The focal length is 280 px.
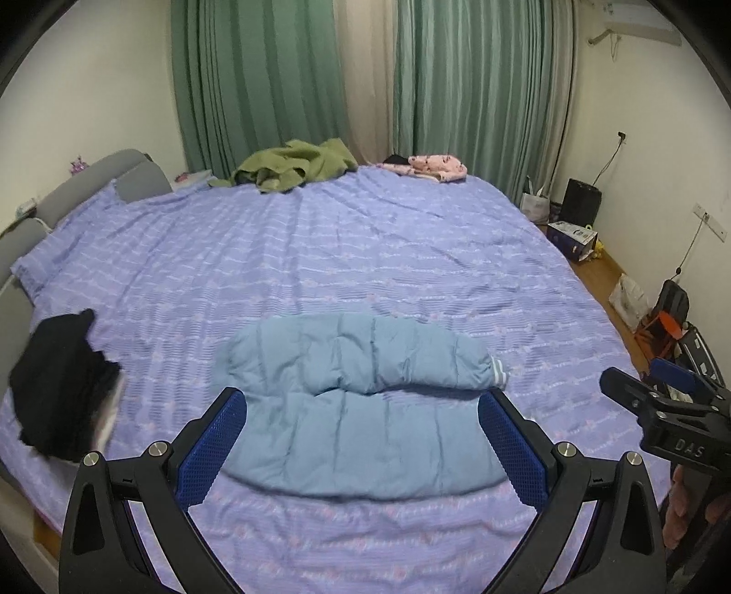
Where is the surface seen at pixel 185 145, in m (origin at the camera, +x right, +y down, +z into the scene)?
(-1.537, -1.435, 1.770)

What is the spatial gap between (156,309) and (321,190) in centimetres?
76.3

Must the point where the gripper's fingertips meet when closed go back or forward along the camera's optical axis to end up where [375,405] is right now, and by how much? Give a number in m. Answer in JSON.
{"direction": "forward", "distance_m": 0.257}

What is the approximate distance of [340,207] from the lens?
92.1 centimetres

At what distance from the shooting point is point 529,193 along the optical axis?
206.9 centimetres

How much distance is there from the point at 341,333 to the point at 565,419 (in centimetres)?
43.7

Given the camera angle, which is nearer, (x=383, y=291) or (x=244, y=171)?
(x=383, y=291)

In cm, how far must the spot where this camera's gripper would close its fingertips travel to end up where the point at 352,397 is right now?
28.3

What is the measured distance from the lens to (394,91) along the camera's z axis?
5.165 ft

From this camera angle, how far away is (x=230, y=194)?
113.6 centimetres

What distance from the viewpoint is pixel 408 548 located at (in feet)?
0.862

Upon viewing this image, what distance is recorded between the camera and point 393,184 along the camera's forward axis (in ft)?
3.658

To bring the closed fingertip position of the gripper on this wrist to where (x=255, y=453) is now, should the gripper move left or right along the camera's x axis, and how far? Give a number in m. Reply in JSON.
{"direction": "left", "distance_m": 0.147}

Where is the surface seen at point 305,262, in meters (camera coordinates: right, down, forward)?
(-0.138, -0.116, 0.669)

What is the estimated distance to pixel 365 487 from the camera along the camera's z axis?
1.003 feet

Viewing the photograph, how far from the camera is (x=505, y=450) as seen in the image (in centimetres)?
7.9

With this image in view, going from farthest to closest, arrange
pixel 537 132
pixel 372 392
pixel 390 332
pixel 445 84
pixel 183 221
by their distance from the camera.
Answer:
pixel 537 132, pixel 445 84, pixel 183 221, pixel 390 332, pixel 372 392

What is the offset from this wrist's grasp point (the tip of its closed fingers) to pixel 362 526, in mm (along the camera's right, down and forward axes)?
(1, 245, 156)

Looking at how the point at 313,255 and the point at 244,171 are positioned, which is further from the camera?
the point at 244,171

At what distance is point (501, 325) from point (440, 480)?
35.8 cm

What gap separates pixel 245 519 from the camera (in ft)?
0.936

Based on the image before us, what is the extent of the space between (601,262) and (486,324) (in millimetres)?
2199

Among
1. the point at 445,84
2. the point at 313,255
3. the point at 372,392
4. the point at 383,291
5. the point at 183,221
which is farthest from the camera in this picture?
the point at 445,84

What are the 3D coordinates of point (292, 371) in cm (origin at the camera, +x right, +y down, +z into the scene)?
(-11.0, 9.6, 42.9)

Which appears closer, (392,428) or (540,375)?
(392,428)

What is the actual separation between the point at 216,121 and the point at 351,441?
237.2 centimetres

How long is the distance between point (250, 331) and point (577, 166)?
2.886 metres
